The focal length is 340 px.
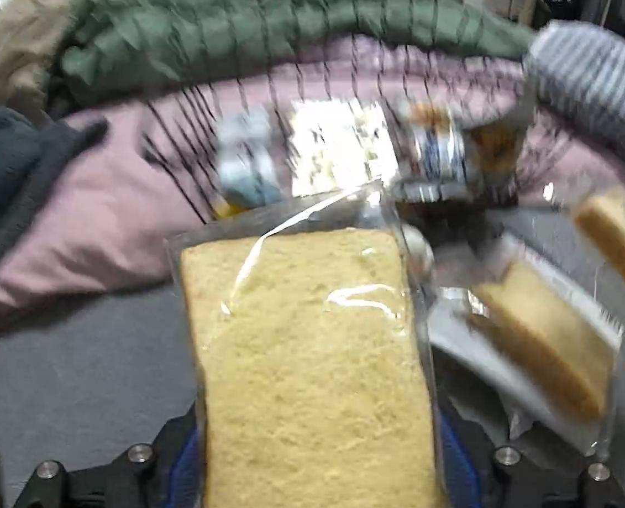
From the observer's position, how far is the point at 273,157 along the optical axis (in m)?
0.27

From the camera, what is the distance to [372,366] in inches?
3.87

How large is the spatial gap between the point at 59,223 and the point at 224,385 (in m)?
0.26

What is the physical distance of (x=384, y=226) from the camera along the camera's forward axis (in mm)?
126

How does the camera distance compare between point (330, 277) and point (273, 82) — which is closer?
point (330, 277)

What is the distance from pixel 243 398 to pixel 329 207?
7.7cm

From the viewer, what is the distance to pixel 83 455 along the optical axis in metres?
0.16

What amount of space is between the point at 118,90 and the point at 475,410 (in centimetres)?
62.3

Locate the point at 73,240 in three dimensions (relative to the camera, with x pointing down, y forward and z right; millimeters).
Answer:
(-17, 229, -196)

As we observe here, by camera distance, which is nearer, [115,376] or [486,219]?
[115,376]

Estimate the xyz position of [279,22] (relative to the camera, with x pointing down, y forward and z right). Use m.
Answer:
(-0.348, 0.420, -0.049)

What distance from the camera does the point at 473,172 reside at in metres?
0.21

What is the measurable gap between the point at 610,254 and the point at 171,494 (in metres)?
0.18

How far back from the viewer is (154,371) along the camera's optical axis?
0.661ft

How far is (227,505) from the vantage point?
0.241 feet

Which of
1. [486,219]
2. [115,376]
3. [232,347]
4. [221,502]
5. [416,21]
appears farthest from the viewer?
[416,21]

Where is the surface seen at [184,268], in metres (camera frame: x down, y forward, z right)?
(0.004, 0.115, -0.045)

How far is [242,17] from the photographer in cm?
43.8

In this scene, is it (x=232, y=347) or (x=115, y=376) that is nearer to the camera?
(x=232, y=347)

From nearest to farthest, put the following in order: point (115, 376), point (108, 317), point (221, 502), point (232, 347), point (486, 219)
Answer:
point (221, 502), point (232, 347), point (115, 376), point (108, 317), point (486, 219)

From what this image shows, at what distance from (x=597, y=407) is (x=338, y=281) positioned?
16.3 cm

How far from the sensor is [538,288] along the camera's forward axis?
7.26 inches

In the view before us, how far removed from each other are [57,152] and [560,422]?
491mm
